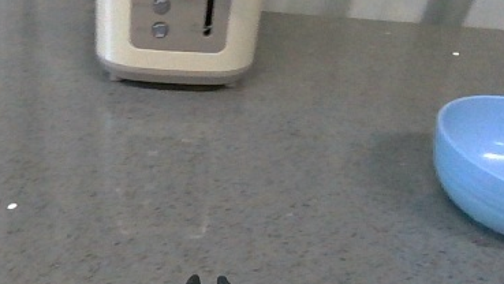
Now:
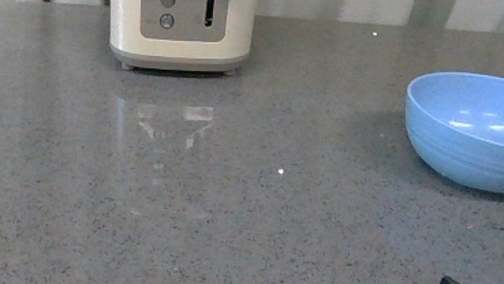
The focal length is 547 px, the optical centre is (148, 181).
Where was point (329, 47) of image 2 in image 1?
[338, 49]
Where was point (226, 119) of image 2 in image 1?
[226, 144]
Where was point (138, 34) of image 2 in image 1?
[128, 44]
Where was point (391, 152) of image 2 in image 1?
[414, 187]
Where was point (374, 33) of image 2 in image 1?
[388, 32]
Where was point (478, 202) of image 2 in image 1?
out of view
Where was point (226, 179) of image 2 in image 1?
[228, 226]
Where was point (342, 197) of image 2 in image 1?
[362, 250]
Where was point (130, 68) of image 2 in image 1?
[119, 80]
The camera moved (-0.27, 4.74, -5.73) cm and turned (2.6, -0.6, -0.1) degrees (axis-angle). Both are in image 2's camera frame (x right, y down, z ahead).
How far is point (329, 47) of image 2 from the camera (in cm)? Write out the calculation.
In image 1: (338, 49)
Lens distortion: small
Without the rotation = (338, 49) rotated by (-2.6, 0.6, 0.1) degrees = (343, 75)
Disparity in y = 75 - 47 = 28 px
Pixels from centre = 75 - 181 = -106 px
Depth = (focal length · move down - pixels from centre · move ahead) / disparity = (547 · 4.74 - (-106) · (-5.73)) / 28 = (2592.78 - 607.38) / 28 = 1985.4 / 28 = 70.9 cm
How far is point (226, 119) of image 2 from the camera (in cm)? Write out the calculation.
In image 1: (226, 144)
Lens distortion: small
Without the rotation = (226, 144) rotated by (-2.6, 0.6, 0.1) degrees = (232, 169)
Disparity in y = 169 - 119 = 50 px
Pixels from centre = 169 - 181 = -12 px
Depth = (focal length · move down - pixels from centre · move ahead) / disparity = (547 · 4.74 - (-12) · (-5.73)) / 50 = (2592.78 - 68.76) / 50 = 2524.02 / 50 = 50.5 cm
